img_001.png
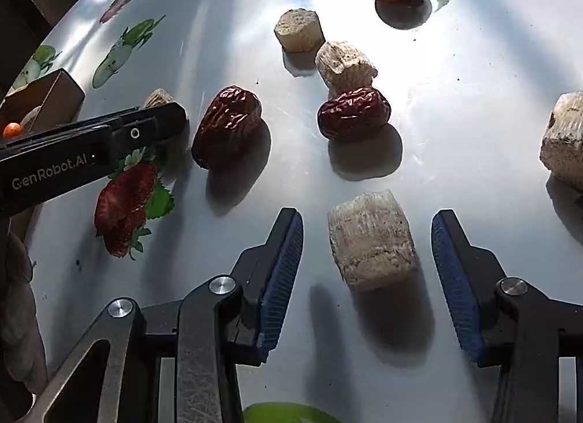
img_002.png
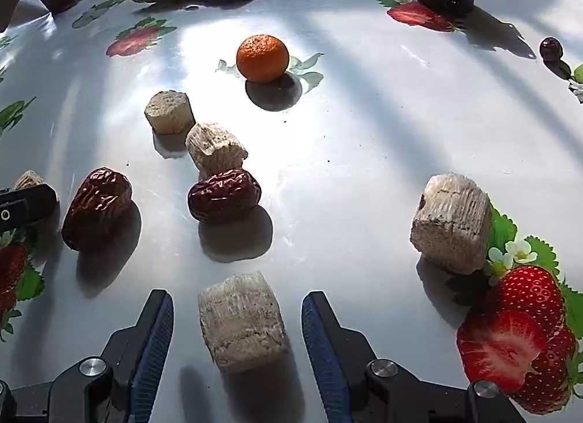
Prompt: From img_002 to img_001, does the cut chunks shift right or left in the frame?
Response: Right.

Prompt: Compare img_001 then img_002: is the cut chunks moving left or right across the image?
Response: Left.

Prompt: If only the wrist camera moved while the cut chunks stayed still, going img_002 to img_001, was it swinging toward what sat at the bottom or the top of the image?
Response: The bottom.

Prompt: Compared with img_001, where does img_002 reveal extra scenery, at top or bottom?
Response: Top.

